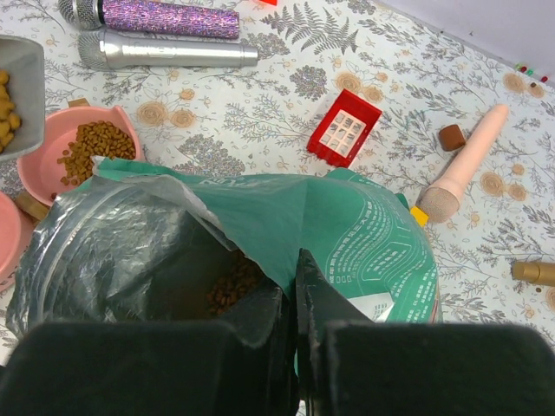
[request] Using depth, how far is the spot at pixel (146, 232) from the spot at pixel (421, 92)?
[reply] 52.3 cm
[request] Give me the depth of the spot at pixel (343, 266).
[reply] 17.3 cm
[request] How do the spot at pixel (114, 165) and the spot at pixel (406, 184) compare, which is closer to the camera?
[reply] the spot at pixel (114, 165)
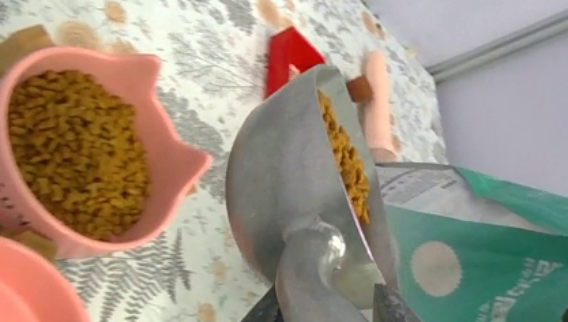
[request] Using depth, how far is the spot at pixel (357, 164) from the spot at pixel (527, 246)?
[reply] 23.2 cm
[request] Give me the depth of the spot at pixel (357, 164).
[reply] 17.7 cm
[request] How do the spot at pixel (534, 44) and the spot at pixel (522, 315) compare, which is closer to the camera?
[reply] the spot at pixel (522, 315)
